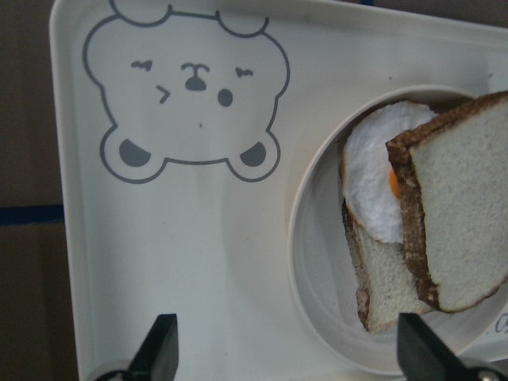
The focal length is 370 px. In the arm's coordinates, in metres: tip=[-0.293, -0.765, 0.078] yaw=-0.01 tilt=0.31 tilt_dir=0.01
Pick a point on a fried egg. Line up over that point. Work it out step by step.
Fried egg: at (374, 183)
Where the gripper would land: (237, 268)
Gap right in the image ≈ 0.079 m
Gap up in the image ≈ 0.054 m
Image right, in the arm's axes = (cos(yaw), sin(yaw)) = (cos(-0.01), sin(-0.01)) = (1.000, -0.010)
Image up, in the arm's axes = (-sin(yaw), cos(yaw)) = (0.010, 1.000)
Move = gap right × image right + gap up × image up = 0.079 × (1.000, -0.010) + 0.054 × (0.010, 1.000) = (0.080, 0.053) m
New position = tip + move = (-0.293, -0.765) + (0.080, 0.053) = (-0.213, -0.712) m
Distance to move = √(0.080² + 0.053²) = 0.096 m
Lined up before the move (within 0.02 m)? 0.096 ≥ 0.02, so no
